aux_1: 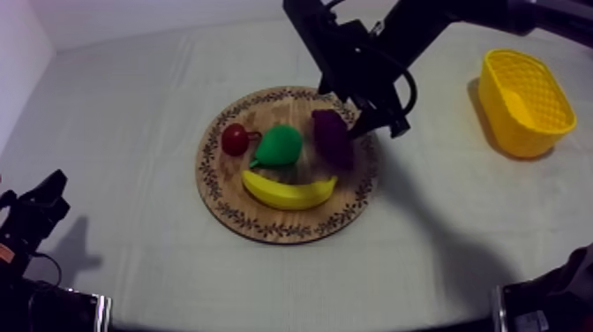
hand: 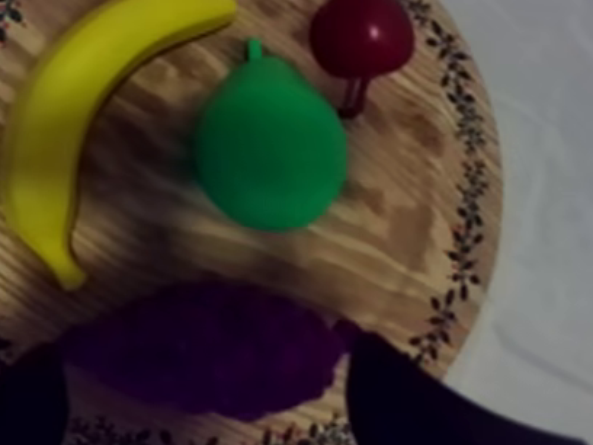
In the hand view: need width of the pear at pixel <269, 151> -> My estimate is 6.4 cm.
